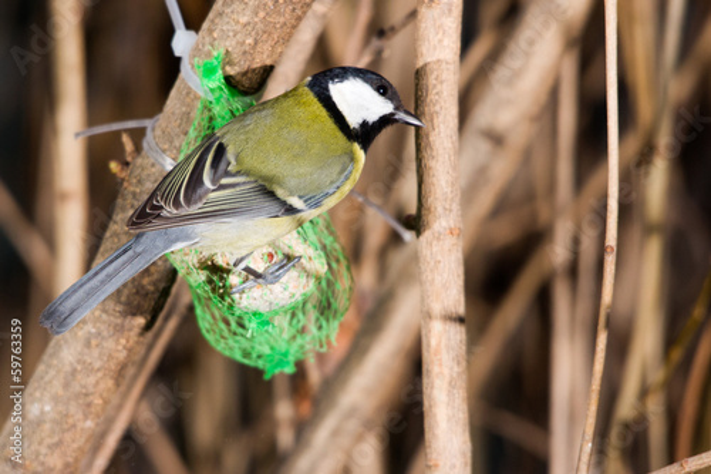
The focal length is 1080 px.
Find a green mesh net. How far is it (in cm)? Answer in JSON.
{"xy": [270, 306], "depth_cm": 33.3}
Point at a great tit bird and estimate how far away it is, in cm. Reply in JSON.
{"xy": [250, 181], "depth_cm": 32.5}
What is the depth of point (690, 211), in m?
0.467
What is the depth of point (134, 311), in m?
0.328
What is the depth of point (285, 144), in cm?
33.0
